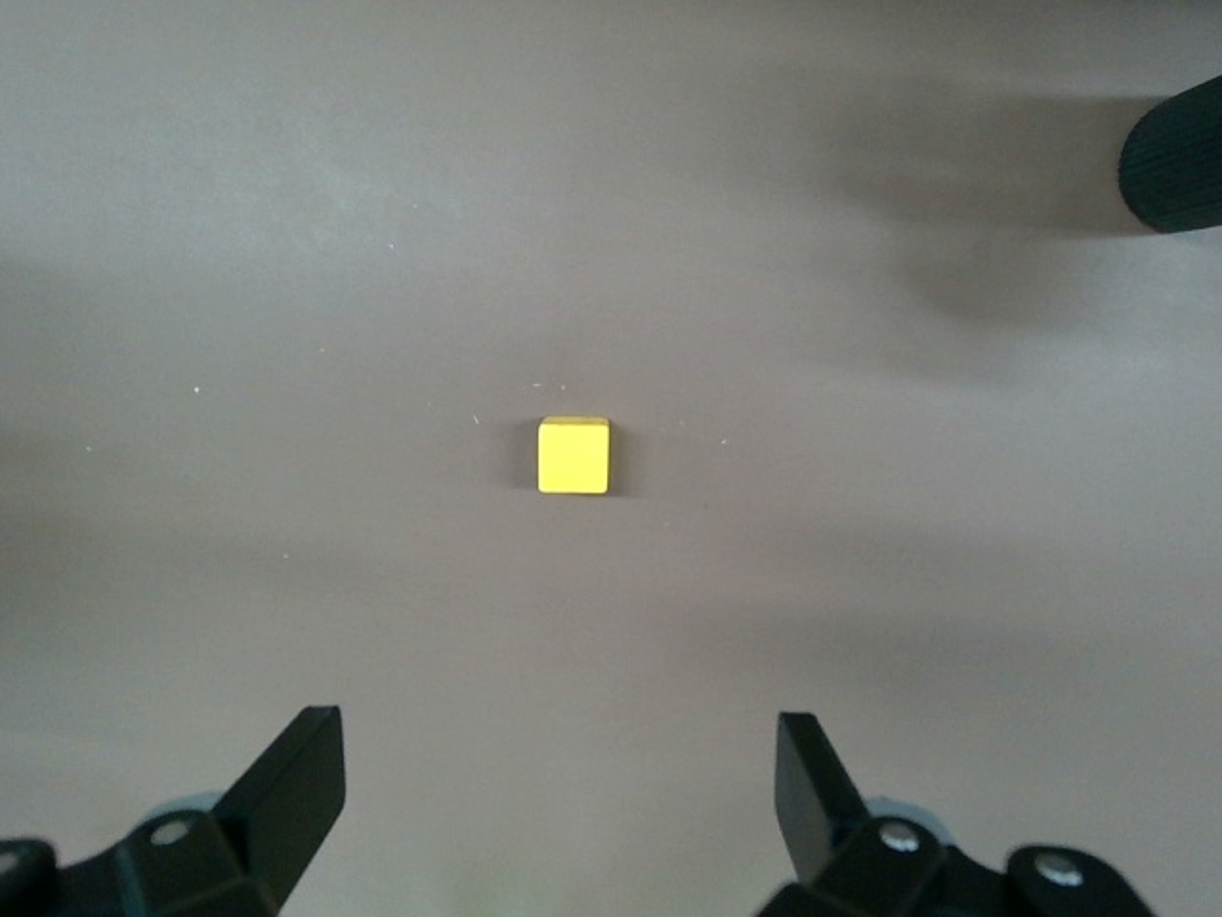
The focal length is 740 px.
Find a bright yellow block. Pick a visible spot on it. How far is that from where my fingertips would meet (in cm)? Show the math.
Where the fingertips would meet: pixel (567, 730), depth ≈ 16.4 cm
Bright yellow block: pixel (575, 444), depth ≈ 52.8 cm
Forward = object depth - fingertip depth = 52.8 - 16.4 = 36.4 cm
Right of the fingertips ≈ -1.8 cm
Down from the fingertips ≈ -7.2 cm
Distance = √(forward² + right² + down²) = √(36.4² + (-1.8)² + (-7.2)²) = 37.1 cm
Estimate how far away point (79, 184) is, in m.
0.545
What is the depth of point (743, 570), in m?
0.596
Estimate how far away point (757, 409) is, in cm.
57.2
